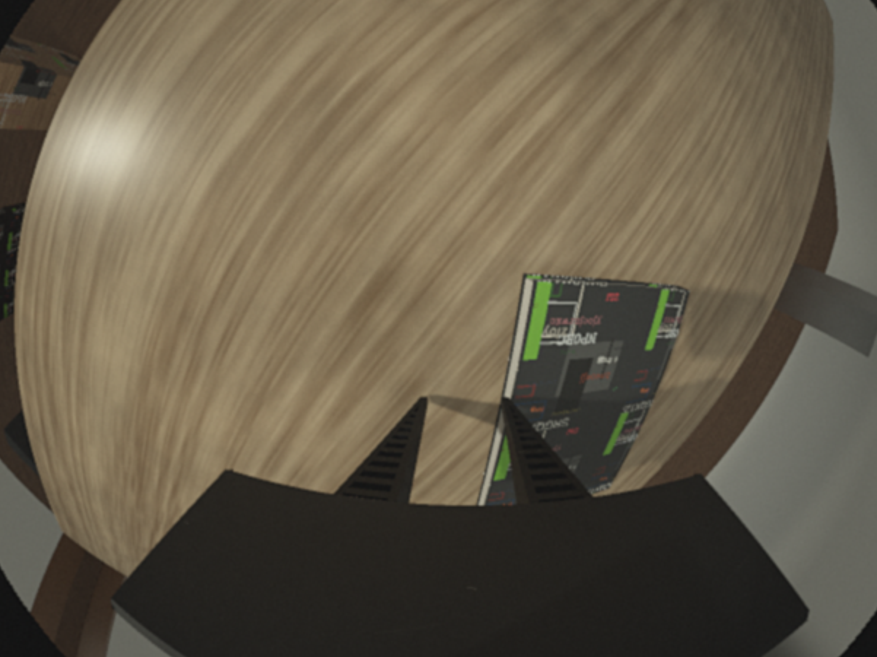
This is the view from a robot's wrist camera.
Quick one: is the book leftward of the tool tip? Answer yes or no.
No
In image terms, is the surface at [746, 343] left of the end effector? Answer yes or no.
No
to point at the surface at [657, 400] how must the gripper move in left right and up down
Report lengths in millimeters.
159 millimetres right, 41 millimetres down
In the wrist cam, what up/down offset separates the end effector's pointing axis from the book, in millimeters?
8 millimetres up
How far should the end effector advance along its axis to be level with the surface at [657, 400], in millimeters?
62 millimetres
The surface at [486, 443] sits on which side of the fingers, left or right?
Right
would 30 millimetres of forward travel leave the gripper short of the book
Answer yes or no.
No
